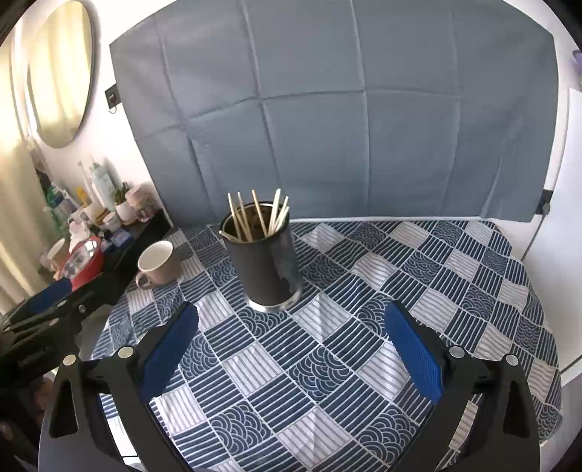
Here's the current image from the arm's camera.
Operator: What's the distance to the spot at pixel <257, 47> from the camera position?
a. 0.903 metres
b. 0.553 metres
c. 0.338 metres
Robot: c. 0.338 metres
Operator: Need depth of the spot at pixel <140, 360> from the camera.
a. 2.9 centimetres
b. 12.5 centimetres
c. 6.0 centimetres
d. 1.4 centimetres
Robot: c. 6.0 centimetres
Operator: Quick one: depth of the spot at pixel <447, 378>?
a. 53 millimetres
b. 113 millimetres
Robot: a. 53 millimetres
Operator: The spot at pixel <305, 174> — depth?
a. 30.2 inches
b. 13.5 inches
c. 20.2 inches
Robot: c. 20.2 inches
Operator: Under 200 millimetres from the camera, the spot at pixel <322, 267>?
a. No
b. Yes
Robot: a. No
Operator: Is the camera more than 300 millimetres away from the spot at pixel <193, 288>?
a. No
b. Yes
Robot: b. Yes
